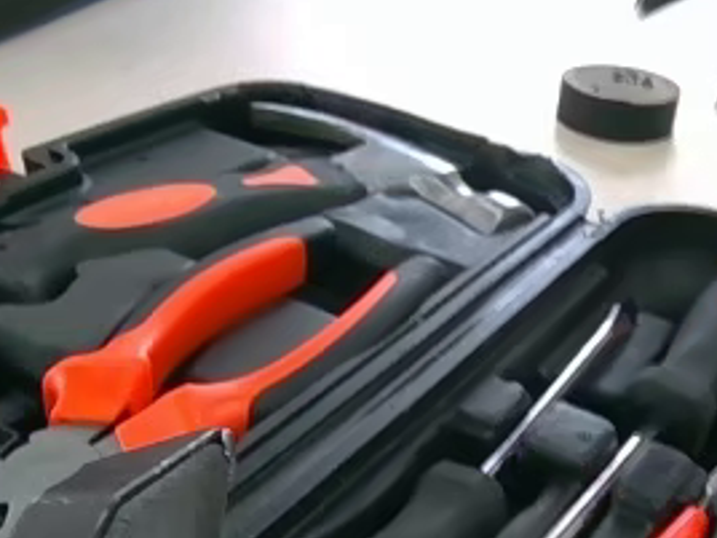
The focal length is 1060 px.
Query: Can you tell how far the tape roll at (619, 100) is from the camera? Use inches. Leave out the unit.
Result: 15.4
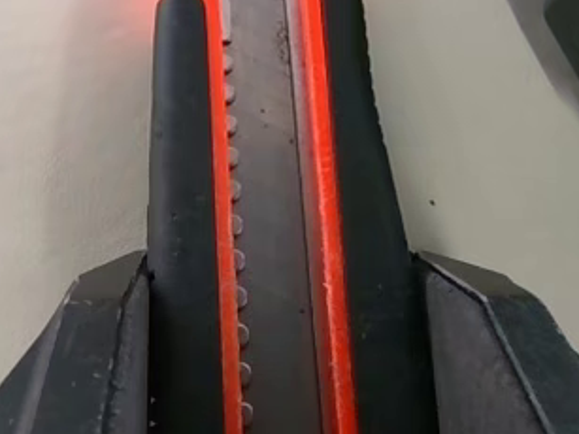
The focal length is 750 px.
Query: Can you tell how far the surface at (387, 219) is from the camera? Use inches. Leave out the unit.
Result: 3.6
